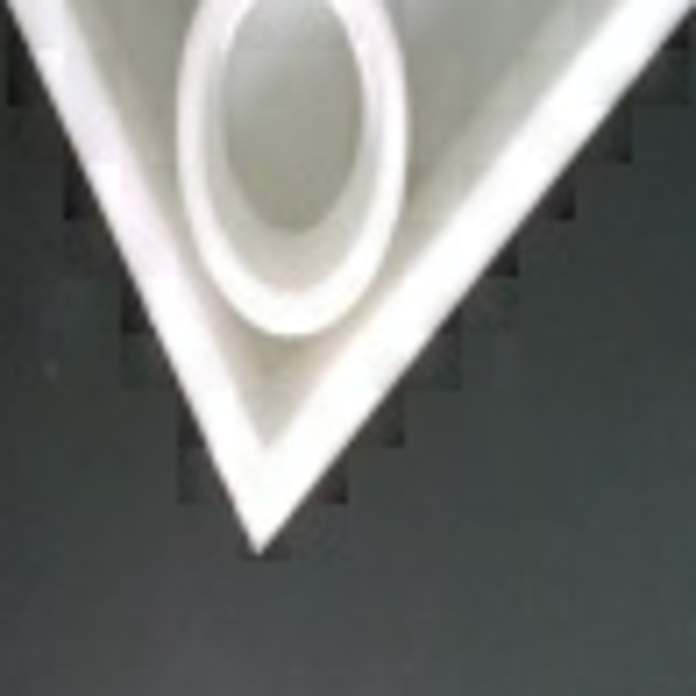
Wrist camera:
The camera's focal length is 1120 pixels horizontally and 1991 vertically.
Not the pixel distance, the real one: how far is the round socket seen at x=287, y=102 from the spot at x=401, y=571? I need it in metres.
0.050 m
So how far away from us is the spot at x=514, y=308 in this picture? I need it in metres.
0.193 m
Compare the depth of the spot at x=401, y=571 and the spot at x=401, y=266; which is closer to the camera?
the spot at x=401, y=266
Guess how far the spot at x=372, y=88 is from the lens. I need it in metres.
0.160 m
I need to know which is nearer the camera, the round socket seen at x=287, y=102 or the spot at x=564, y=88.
the spot at x=564, y=88
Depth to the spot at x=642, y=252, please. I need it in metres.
0.194 m
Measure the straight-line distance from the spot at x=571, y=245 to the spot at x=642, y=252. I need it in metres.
0.012 m
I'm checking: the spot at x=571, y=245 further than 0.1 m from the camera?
yes
